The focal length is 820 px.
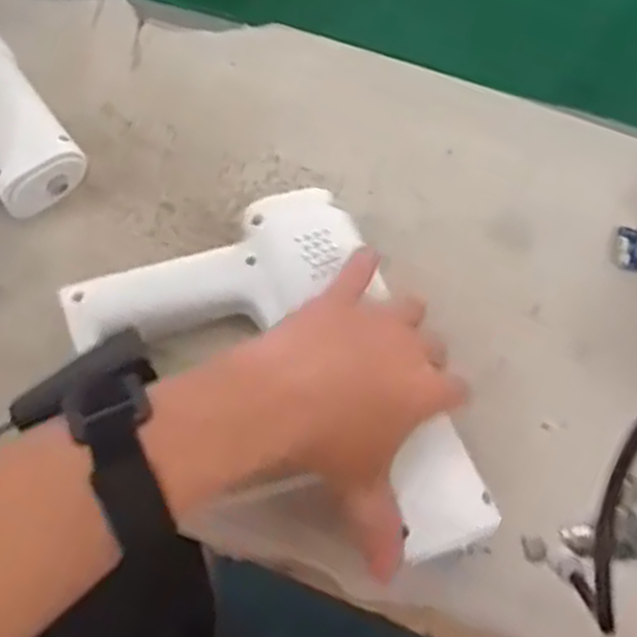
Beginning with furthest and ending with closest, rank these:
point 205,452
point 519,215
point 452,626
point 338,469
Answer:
point 519,215 → point 452,626 → point 338,469 → point 205,452

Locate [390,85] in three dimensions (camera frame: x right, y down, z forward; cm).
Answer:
(5.1, -16.5, 57.8)

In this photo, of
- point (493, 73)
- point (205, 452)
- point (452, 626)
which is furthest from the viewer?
point (493, 73)

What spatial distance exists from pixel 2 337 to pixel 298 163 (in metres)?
0.233

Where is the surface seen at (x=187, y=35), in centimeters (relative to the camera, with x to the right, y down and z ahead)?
(-9.7, -21.3, 59.0)

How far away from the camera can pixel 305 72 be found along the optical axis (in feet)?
1.901

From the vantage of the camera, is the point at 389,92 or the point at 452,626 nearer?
the point at 452,626

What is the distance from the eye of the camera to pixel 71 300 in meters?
0.464

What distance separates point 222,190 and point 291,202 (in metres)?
0.081

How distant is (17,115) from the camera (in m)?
0.493

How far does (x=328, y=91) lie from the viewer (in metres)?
0.578

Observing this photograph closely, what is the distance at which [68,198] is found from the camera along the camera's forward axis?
21.39 inches

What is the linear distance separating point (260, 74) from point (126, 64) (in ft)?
0.337

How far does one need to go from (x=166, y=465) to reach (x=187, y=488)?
0.051ft

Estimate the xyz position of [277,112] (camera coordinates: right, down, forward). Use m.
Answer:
(-0.028, -0.147, 0.576)

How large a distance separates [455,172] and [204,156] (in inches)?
6.76

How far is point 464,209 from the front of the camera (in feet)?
1.864

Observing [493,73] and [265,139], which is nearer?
[265,139]

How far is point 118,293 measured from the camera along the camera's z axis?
1.552ft

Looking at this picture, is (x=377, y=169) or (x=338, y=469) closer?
(x=338, y=469)

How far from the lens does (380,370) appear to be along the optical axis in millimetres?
405

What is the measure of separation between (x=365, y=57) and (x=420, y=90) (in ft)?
0.148

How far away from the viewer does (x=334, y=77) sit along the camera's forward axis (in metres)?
0.578
